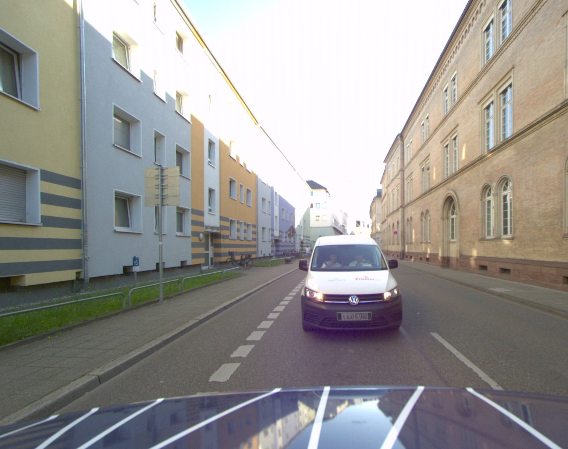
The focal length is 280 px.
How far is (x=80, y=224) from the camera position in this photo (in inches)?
344

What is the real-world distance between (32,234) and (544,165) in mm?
15058

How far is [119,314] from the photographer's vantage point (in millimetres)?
6791

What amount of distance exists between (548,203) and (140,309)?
1276 cm

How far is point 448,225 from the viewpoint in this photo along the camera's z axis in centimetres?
1760

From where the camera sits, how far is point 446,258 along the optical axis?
1750 cm

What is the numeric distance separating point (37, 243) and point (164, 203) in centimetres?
298

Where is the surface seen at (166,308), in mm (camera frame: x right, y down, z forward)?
(-2904, 2184, 7528)

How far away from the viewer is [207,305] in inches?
310

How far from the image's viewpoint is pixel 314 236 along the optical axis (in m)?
66.1

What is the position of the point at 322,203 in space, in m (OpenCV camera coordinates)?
(9.91, -4.78, 66.19)

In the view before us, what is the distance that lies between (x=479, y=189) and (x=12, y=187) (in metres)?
17.0

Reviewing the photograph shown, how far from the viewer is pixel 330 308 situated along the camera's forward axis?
4167 mm

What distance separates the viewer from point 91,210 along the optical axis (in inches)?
364

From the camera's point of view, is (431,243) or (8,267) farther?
(431,243)

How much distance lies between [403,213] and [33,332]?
30083 millimetres

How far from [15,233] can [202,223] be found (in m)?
8.47

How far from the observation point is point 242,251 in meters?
21.2

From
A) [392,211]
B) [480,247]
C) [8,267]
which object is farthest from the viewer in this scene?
[392,211]

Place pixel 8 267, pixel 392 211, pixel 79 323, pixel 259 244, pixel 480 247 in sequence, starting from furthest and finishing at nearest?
1. pixel 392 211
2. pixel 259 244
3. pixel 480 247
4. pixel 8 267
5. pixel 79 323

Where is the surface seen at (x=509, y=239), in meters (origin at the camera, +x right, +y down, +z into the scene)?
(9.75, 0.60, 10.54)

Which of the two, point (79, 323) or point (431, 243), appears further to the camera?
point (431, 243)
